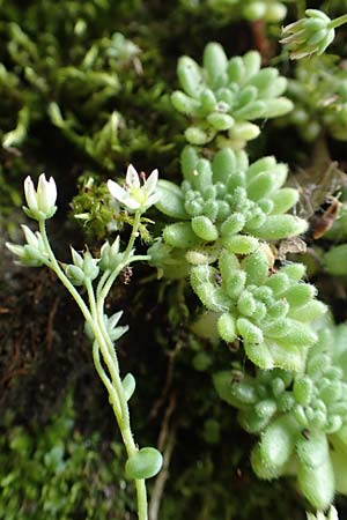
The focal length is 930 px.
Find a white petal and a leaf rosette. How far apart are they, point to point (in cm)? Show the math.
White petal: at (30, 194), depth ≈ 13.3 cm
Leaf rosette: at (228, 96), depth ≈ 15.9 cm
Offset across the image ≈ 3.5 cm
Depth offset = 15.9 - 13.3 = 2.6 cm
Distance = sqrt(offset across the image^2 + depth offset^2) = sqrt(3.5^2 + 2.6^2) = 4.4 cm
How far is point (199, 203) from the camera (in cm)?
14.8
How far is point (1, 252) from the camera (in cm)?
16.0
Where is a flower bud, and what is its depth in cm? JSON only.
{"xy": [308, 35], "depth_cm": 13.8}
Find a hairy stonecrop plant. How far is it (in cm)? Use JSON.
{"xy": [227, 205], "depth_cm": 14.7}
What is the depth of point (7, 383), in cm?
15.8
